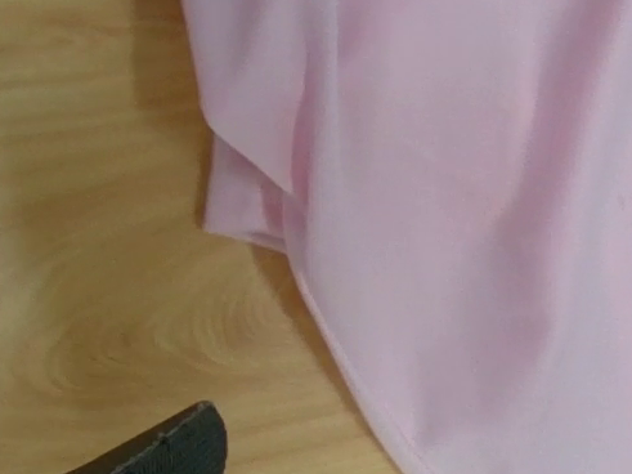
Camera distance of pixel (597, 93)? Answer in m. 0.28 metres
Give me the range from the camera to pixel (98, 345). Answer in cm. 26 centimetres
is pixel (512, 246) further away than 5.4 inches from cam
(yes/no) Yes
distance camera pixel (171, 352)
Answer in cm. 27 centimetres
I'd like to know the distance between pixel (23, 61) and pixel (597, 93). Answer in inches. 7 inches
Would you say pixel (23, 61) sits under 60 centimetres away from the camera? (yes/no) Yes
